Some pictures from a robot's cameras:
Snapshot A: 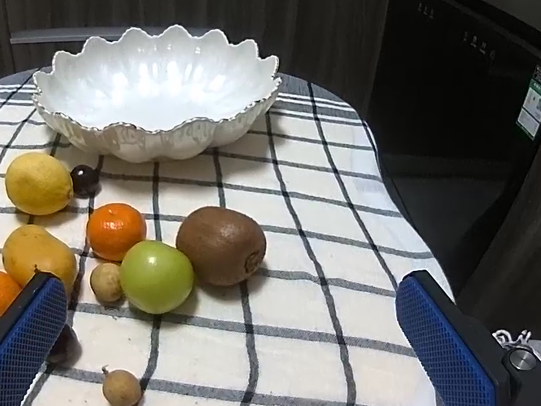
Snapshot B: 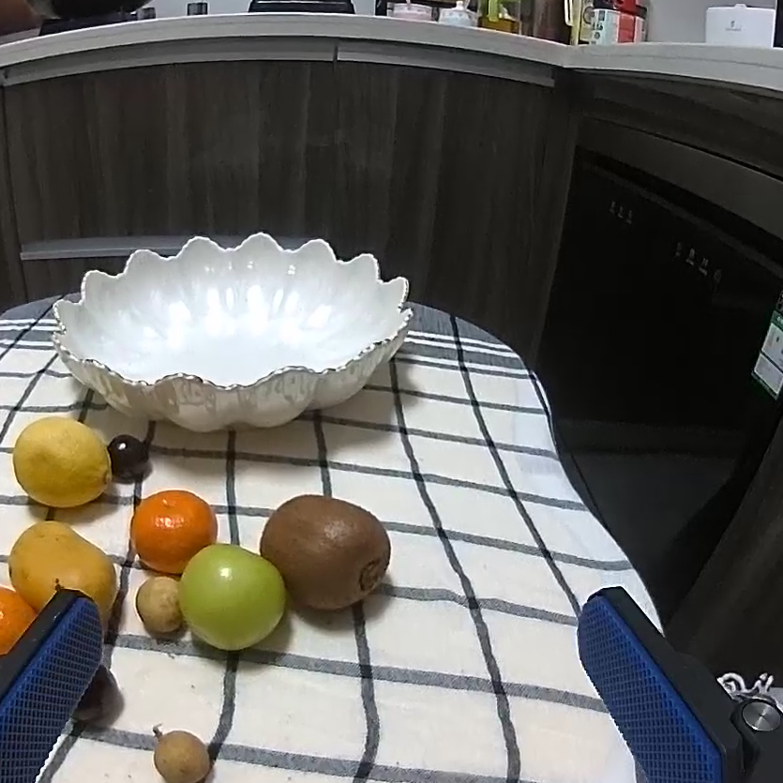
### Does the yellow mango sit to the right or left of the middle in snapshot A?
Left.

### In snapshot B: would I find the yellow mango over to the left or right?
Left.

